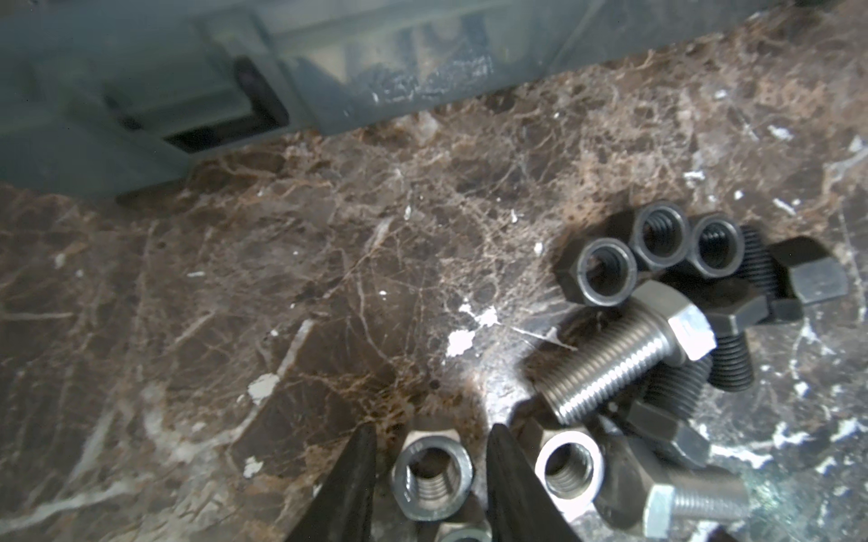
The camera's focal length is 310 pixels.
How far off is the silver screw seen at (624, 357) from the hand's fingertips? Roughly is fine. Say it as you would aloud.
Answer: six centimetres
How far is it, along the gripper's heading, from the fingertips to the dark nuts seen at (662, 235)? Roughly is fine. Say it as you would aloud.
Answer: four centimetres
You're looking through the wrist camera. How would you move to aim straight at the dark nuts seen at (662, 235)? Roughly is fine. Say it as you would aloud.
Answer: right: eight centimetres / up: five centimetres
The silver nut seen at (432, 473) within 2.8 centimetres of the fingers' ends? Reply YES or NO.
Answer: YES
